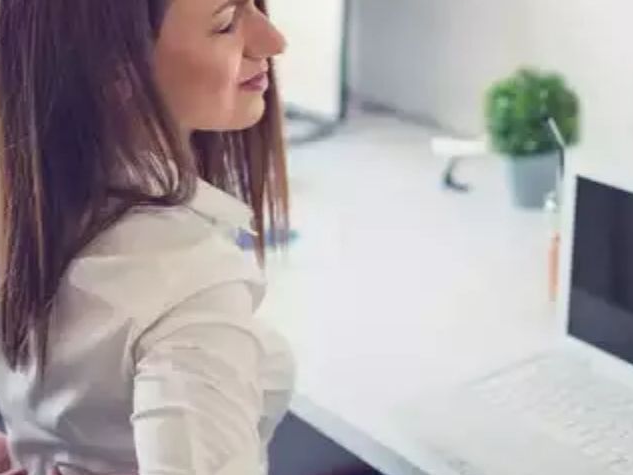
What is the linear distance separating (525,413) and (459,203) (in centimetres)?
63

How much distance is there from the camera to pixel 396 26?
89.1 inches

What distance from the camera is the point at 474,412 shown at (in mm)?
1276

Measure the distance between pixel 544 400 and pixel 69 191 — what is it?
550 millimetres

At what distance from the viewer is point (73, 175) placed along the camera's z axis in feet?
3.23

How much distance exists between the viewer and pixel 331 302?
155cm

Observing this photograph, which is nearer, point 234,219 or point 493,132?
point 234,219

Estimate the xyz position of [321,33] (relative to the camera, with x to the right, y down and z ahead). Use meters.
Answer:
(0.01, -0.33, 2.13)

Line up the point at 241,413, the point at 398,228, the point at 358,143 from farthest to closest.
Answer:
1. the point at 358,143
2. the point at 398,228
3. the point at 241,413

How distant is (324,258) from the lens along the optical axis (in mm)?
1677

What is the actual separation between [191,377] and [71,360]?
0.48ft

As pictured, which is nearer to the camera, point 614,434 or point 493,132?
point 614,434

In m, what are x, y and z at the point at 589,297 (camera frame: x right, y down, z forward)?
(0.28, 0.06, 1.35)

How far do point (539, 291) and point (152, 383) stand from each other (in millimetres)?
770

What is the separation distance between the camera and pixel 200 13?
981 mm

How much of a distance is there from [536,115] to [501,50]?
305 mm

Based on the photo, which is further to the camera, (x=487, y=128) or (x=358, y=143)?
(x=358, y=143)

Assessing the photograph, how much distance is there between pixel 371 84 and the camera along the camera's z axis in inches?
92.8

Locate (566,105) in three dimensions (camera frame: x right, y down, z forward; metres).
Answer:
(0.34, -0.18, 1.80)

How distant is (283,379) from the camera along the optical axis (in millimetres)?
1072

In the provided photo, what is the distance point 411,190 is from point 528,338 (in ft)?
1.70

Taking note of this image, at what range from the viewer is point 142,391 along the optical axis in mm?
884

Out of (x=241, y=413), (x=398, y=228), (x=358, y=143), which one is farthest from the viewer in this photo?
(x=358, y=143)
